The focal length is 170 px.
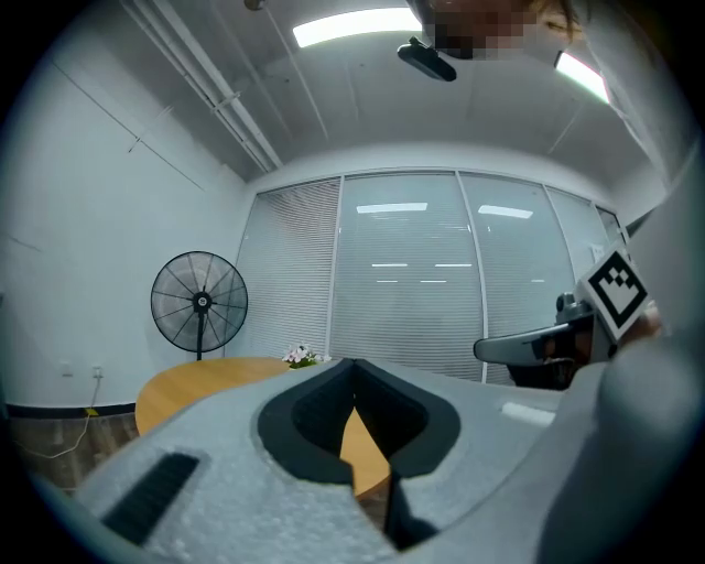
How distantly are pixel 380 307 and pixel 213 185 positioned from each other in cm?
212.7

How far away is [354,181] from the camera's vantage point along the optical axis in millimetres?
1502

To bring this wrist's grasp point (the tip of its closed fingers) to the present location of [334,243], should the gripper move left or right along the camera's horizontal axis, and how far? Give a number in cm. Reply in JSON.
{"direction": "left", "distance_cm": 16.5}

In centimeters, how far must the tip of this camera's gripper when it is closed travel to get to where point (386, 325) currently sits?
106.5

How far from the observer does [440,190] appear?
4.285 ft

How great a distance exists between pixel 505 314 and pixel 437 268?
0.63 m

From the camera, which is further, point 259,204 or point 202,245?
point 259,204

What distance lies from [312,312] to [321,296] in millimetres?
137

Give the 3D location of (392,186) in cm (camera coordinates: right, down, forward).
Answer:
(36.2, -84.8, 140.3)

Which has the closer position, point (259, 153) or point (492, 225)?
point (492, 225)

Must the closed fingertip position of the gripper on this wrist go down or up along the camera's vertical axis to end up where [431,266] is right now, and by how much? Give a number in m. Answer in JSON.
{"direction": "up", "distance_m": 0.144}

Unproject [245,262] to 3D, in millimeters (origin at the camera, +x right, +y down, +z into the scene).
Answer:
(-1096, -157, 1506)

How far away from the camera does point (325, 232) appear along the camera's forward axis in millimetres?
1397

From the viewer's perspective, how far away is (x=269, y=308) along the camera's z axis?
131.7cm

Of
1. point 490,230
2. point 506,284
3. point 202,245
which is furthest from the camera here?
point 202,245

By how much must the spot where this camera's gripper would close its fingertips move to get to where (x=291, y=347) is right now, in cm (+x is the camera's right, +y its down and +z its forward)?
(-28.1, 25.2, 56.6)

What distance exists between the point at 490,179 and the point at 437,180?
0.60 meters

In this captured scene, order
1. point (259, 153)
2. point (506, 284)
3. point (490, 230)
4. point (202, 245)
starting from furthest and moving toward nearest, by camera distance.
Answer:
point (259, 153) > point (202, 245) > point (490, 230) > point (506, 284)

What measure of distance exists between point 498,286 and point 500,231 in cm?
49.1

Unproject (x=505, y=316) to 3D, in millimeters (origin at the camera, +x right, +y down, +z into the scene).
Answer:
(1114, 284, 957)

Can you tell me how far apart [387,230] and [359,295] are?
1.859 feet

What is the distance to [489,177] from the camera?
124.4 cm

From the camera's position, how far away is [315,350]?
3.778 ft

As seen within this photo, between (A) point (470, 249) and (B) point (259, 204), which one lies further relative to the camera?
(B) point (259, 204)

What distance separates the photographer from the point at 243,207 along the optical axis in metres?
1.71

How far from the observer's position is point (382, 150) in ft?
5.07

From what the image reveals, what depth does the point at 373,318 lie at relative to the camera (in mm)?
1144
